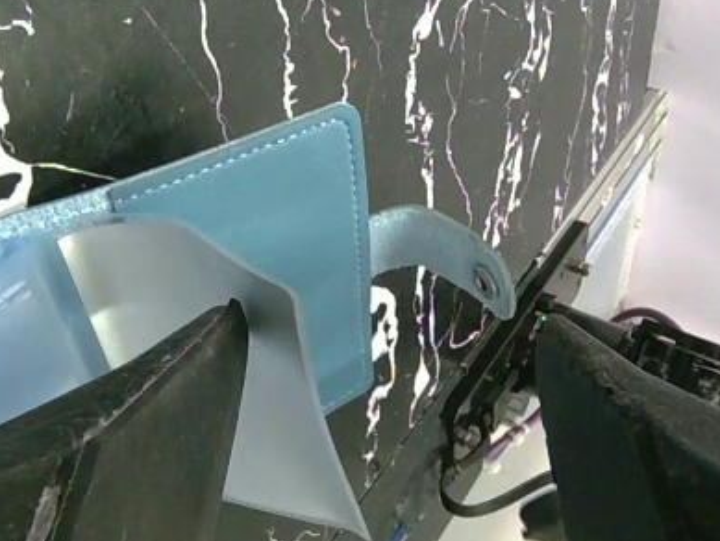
Camera-wise, the point at [337, 243] or the point at [506, 39], which is closer? -> The point at [337, 243]
Who's farther from the camera here, the point at [358, 163] or the point at [13, 332]? -> The point at [358, 163]
Please report the distance between the lens and the point at [217, 447]. -> 13 cm
The point at [76, 26] or the point at [654, 271]: which one is farther away from the camera? -> The point at [654, 271]
Can you estimate how far the point at [337, 243] is from the point at [506, 39]? -> 17 cm
